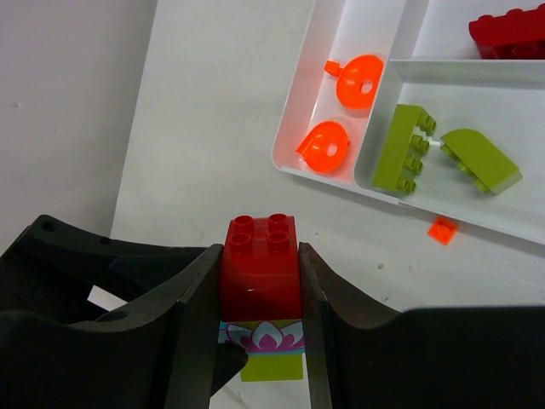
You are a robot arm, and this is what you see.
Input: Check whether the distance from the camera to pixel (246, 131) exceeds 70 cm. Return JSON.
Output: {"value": false}
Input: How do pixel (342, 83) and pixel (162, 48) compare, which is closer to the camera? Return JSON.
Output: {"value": "pixel (342, 83)"}
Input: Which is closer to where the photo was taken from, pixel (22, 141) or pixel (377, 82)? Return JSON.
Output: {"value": "pixel (377, 82)"}
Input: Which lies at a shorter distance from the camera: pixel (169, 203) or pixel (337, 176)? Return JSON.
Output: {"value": "pixel (337, 176)"}
